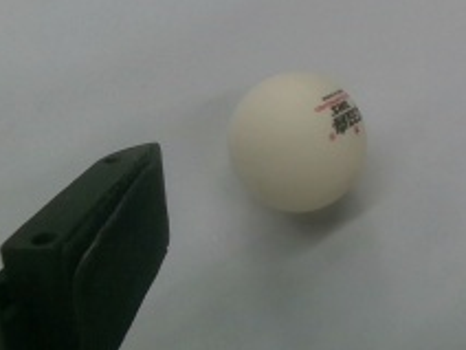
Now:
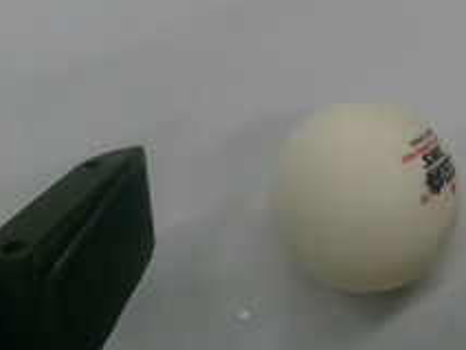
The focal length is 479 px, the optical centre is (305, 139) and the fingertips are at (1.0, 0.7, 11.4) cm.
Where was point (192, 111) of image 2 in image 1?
[170, 94]
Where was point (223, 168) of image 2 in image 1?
[195, 135]
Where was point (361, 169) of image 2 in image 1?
[287, 119]
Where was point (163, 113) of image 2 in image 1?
[148, 98]
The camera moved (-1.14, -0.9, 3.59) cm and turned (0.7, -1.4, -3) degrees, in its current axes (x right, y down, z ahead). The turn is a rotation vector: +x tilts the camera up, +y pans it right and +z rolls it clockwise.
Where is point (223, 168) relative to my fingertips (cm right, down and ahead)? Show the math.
In image 1: (195, 135)
Lens distortion: small
Corrected for the turn = (195, 135) rotated by (-0.7, 1.4, 3) degrees = (207, 135)
Disparity in y = 135 - 168 = -33 px
Pixels from centre = 135 - 139 = -4 px
Depth = (focal length · move down - pixels from centre · move ahead) / disparity = (479 · (-0.9) - (-4) · 3.59) / (-33) = (-431.1 - (-14.36)) / (-33) = -416.74 / (-33) = 12.6 cm
Right of the camera = (x - centre x) · depth / focal length = (223 - 305) · 12.6 / 479 = -2.2 cm
Down from the camera = (y - centre y) · depth / focal length = (168 - 139) · 12.6 / 479 = 0.8 cm
From the fingertips = (right, down, depth) - fingertips = (-2.2, 0.8, 12.6) - (1.0, 0.7, 11.4) = (-3.2, 0.1, 1.2) cm
Is that point where the fingertips would close? maybe
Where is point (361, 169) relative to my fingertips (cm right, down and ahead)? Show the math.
In image 1: (287, 119)
Lens distortion: small
Corrected for the turn = (287, 119) rotated by (-0.7, 1.4, 3) degrees = (300, 124)
Disparity in x = 300 - 361 = -61 px
Pixels from centre = 300 - 305 = -5 px
Depth = (focal length · move right - pixels from centre · move ahead) / disparity = (479 · (-1.14) - (-5) · 3.59) / (-61) = (-546.06 - (-17.95)) / (-61) = -528.11 / (-61) = 8.7 cm
Right of the camera = (x - centre x) · depth / focal length = (361 - 305) · 8.7 / 479 = 1.0 cm
Down from the camera = (y - centre y) · depth / focal length = (169 - 139) · 8.7 / 479 = 0.5 cm
From the fingertips = (right, down, depth) - fingertips = (1.0, 0.5, 8.7) - (1.0, 0.7, 11.4) = (0.0, -0.2, -2.7) cm
Is that point where the fingertips would close? maybe
